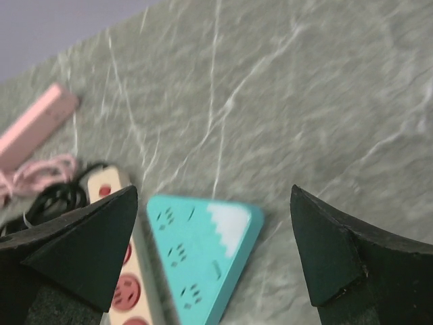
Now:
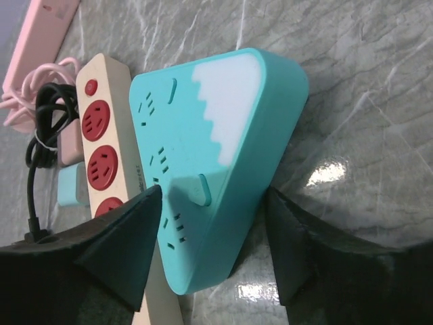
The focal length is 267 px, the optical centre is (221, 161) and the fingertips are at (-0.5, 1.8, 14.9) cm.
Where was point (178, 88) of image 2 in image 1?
[195, 212]
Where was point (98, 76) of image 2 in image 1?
[111, 183]
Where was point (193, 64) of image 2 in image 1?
[206, 201]
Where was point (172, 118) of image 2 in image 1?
[190, 228]
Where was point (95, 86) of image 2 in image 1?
[108, 190]
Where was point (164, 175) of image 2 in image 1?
[182, 261]
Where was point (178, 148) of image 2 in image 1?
[195, 246]
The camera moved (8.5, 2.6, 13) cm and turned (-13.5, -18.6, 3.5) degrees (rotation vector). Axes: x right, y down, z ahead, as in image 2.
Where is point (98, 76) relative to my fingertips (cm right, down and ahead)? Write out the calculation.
Same point in image 1: (111, 183)
Lens distortion: small
Corrected for the turn = (111, 183) rotated by (13.5, 18.6, -3.5) degrees = (203, 124)
Disparity in x = 203 - 98 = 105 px
Pixels from centre = 203 - 221 = -18 px
Depth = (focal length × move right - pixels from centre × move ahead) / disparity = (267 × 8.5 - (-18) × 13) / 105 = (2269.5 - (-234)) / 105 = 2503.5 / 105 = 23.8 cm
Right of the camera = (x - centre x) × depth / focal length = (98 - 221) × 23.8 / 267 = -11.0 cm
Down from the camera = (y - centre y) × depth / focal length = (76 - 161) × 23.8 / 267 = -7.6 cm
From the fingertips = (right, down, depth) - fingertips = (-11.0, -7.6, 23.8) - (-0.5, 1.8, 14.9) = (-10.5, -9.4, 8.9) cm
Between the fingers? no
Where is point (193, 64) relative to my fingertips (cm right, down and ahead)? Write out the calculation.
Same point in image 1: (206, 201)
Lens distortion: small
Corrected for the turn = (206, 201) rotated by (13.5, 18.6, -3.5) degrees = (295, 136)
Disparity in x = 295 - 193 = 102 px
Pixels from centre = 295 - 221 = 74 px
Depth = (focal length × move right - pixels from centre × move ahead) / disparity = (267 × 8.5 - 74 × 13) / 102 = (2269.5 - 962) / 102 = 1307.5 / 102 = 12.8 cm
Right of the camera = (x - centre x) × depth / focal length = (193 - 221) × 12.8 / 267 = -1.3 cm
Down from the camera = (y - centre y) × depth / focal length = (64 - 161) × 12.8 / 267 = -4.7 cm
From the fingertips = (right, down, depth) - fingertips = (-1.3, -4.7, 12.8) - (-0.5, 1.8, 14.9) = (-0.8, -6.5, -2.1) cm
Between the fingers? no
